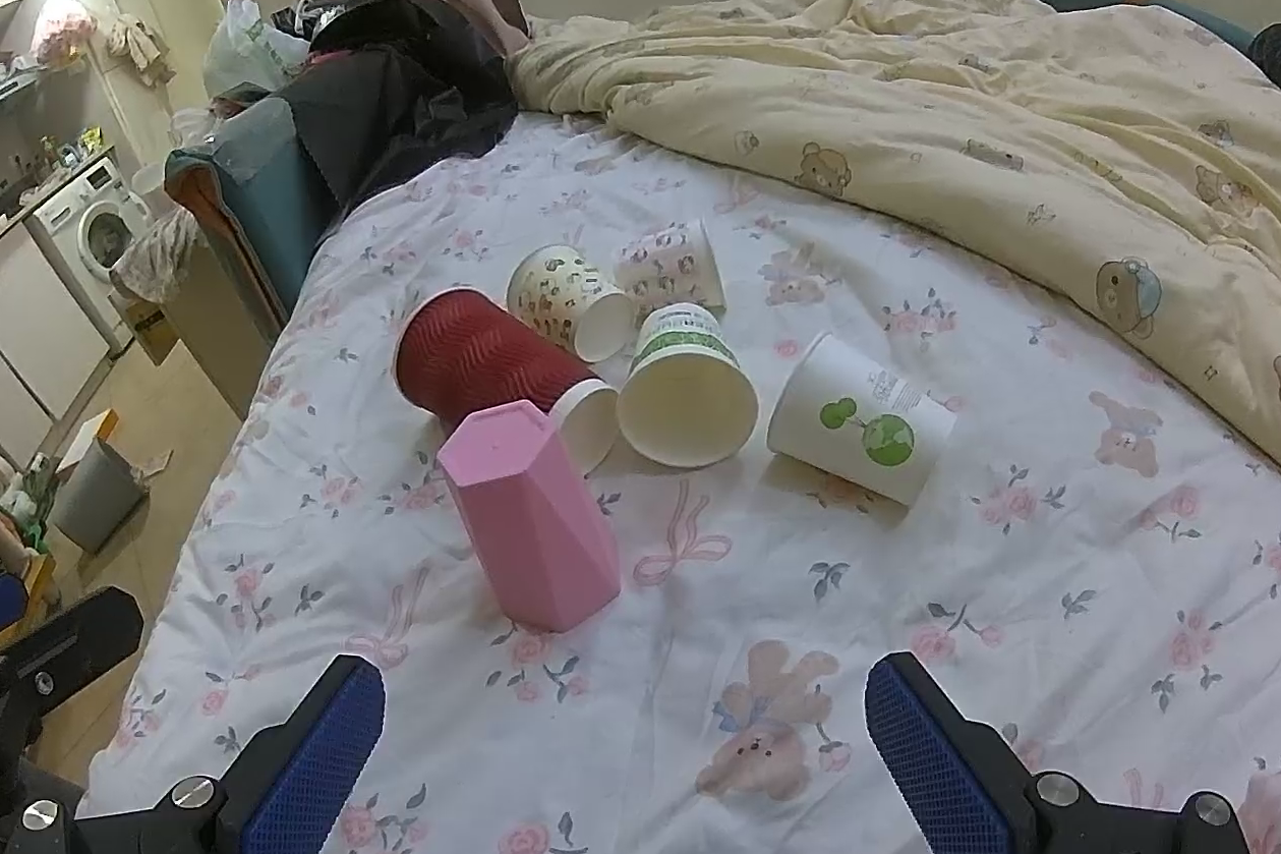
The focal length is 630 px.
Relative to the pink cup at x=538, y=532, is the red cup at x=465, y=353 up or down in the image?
Up.
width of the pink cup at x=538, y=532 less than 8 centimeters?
Yes.
